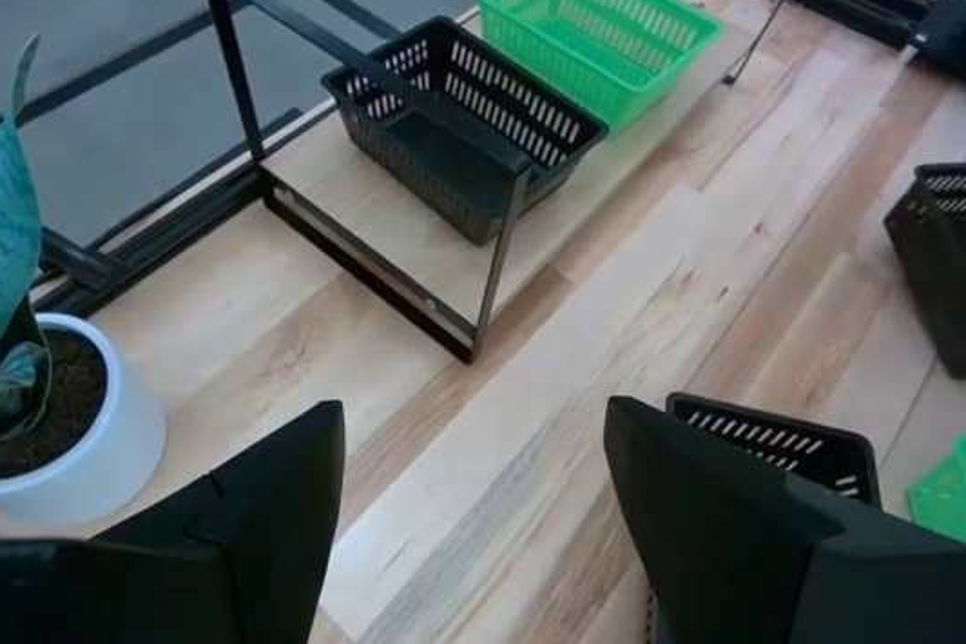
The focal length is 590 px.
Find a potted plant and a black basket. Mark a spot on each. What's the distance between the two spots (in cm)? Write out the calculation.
Potted plant: at (29, 425), depth: about 27.6 cm
Black basket: at (941, 227), depth: about 40.7 cm
Difference across the image: about 56.3 cm
Depth difference = 40.7 - 27.6 = 13.1 cm
Distance = sqrt(difference across the image^2 + depth difference^2) = sqrt(56.3^2 + 13.1^2) = 57.8 cm
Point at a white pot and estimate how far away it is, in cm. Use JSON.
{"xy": [86, 483], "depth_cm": 29.4}
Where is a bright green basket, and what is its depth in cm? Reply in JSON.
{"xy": [609, 44], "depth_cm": 50.2}
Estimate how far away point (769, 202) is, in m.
0.48
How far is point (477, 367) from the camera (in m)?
0.39
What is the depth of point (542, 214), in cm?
40.5
